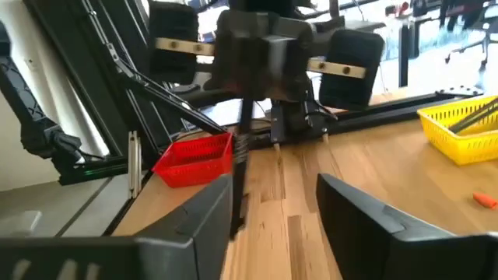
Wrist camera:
tool tip to the yellow bin at (469, 147), distance please
Tell me briefly.
I estimate 39.3 centimeters.
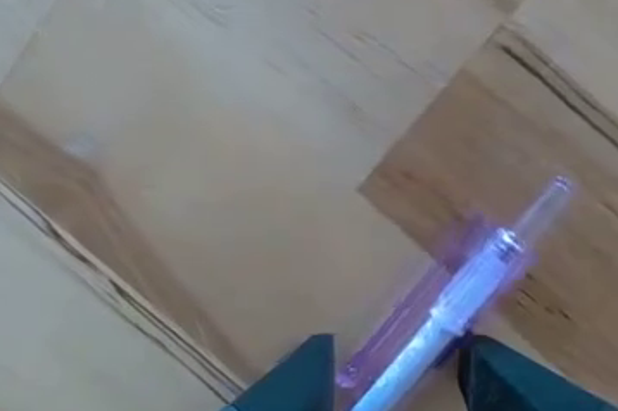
tool tip to the pale violet pen at (435, 313), distance please
Tell me briefly.
I estimate 1.5 centimeters.
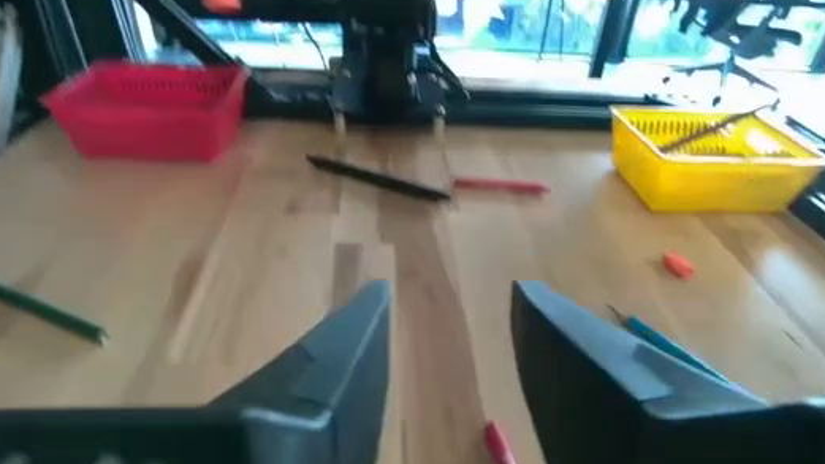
tool tip to the pencil at (7, 295), distance please
Tell me briefly.
I estimate 32.8 centimeters.
